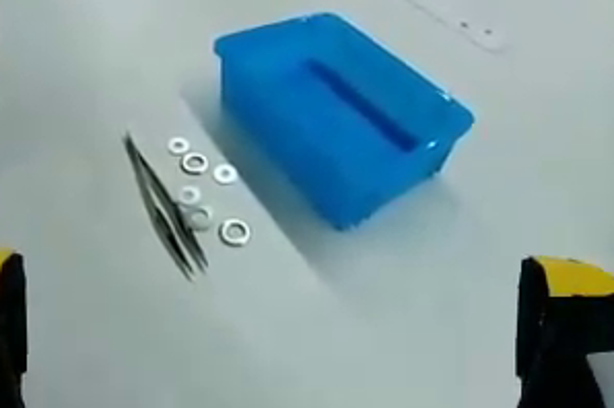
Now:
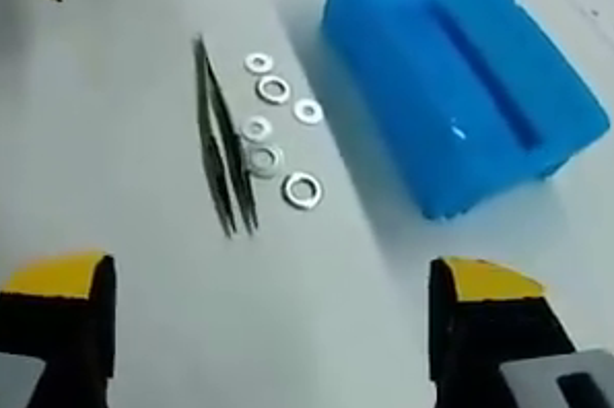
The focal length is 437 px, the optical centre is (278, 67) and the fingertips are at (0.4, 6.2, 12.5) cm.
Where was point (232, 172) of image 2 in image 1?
[179, 231]
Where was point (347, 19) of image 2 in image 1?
[239, 96]
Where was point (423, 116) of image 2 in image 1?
[313, 156]
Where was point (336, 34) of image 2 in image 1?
[234, 109]
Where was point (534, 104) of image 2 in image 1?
[410, 121]
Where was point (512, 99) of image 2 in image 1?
[391, 122]
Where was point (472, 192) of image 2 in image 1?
[368, 202]
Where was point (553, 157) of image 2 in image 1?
[433, 158]
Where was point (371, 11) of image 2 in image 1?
[258, 84]
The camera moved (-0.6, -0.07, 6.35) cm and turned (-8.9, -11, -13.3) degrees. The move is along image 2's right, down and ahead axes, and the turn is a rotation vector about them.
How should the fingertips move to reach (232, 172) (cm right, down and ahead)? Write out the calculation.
In image 1: (179, 231)
Lens distortion: too large to triangulate
Depth by eye ~ 20.3 cm
Right of the camera = (x - centre x) * depth / focal length = (232 - 278) * 20.3 / 437 = -2.1 cm
Down from the camera = (y - centre y) * depth / focal length = (172 - 67) * 20.3 / 437 = 4.9 cm
From the fingertips = (right, down, depth) - fingertips = (-2.1, 4.9, 20.3) - (0.4, 6.2, 12.5) = (-2.5, -1.3, 7.8) cm
If I closed now, would that point be between the fingertips? no
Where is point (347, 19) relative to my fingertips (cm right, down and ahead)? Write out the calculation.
In image 1: (239, 96)
Lens distortion: small
With the camera's turn undone = (239, 96) rotated by (8.9, 11, 13.3) degrees = (325, 28)
Parallax in x = 325 - 347 = -22 px
Pixels from centre = 325 - 278 = 47 px
Depth = (focal length * move right - pixels from centre * move ahead) / parallax = (437 * (-0.6) - 47 * 6.35) / (-22) = (-262.2 - 298.45) / (-22) = -560.65 / (-22) = 25.5 cm
Right of the camera = (x - centre x) * depth / focal length = (347 - 278) * 25.5 / 437 = 4.0 cm
Down from the camera = (y - centre y) * depth / focal length = (19 - 67) * 25.5 / 437 = -2.8 cm
From the fingertips = (right, down, depth) - fingertips = (4.0, -2.8, 25.5) - (0.4, 6.2, 12.5) = (3.6, -9.0, 13.0) cm
If I closed now, would that point be between the fingertips? no
